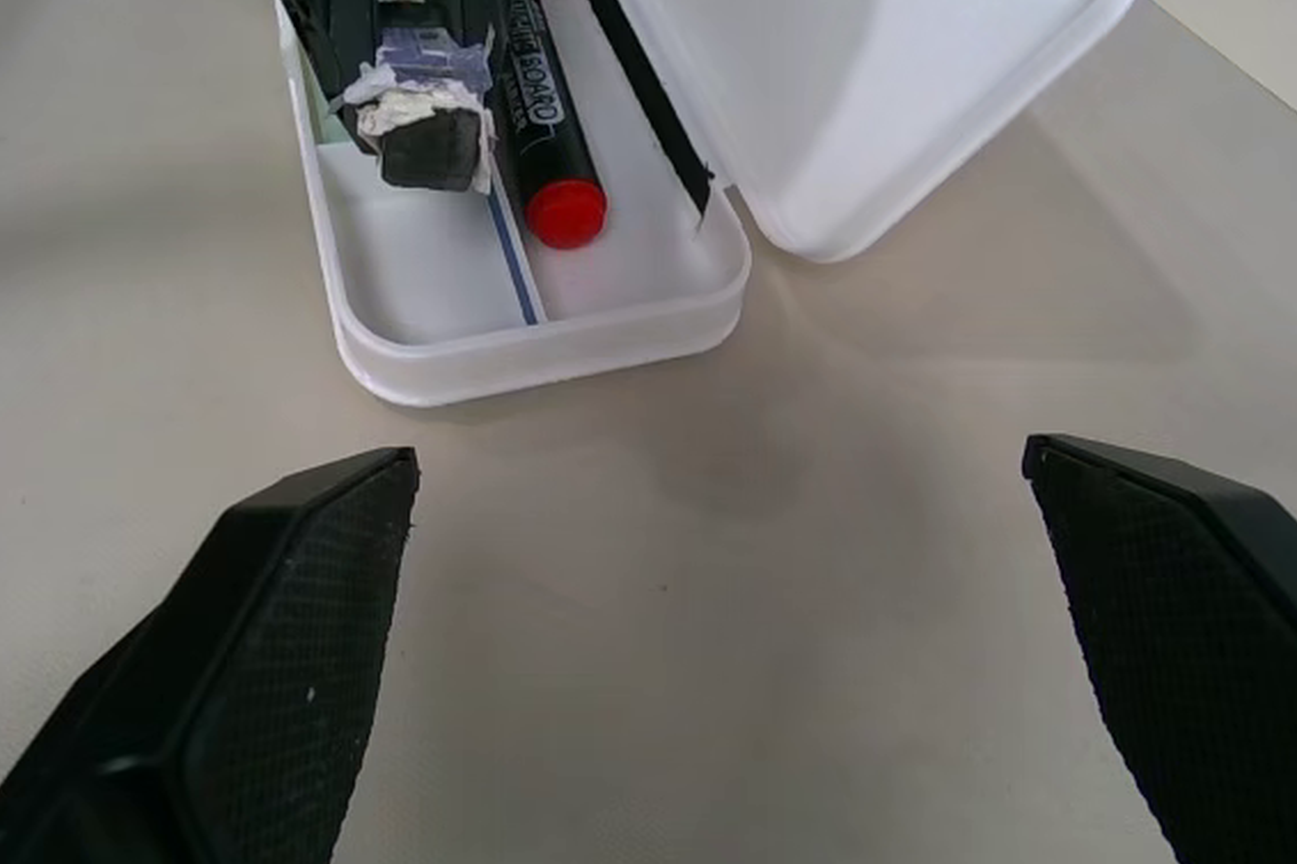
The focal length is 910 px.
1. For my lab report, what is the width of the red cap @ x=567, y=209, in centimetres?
Roughly 1.8 centimetres.
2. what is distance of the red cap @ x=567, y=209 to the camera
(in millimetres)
200 millimetres or so.
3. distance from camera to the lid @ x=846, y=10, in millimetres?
Around 197 millimetres.
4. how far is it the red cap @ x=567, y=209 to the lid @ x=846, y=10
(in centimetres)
That's roughly 7.5 centimetres.
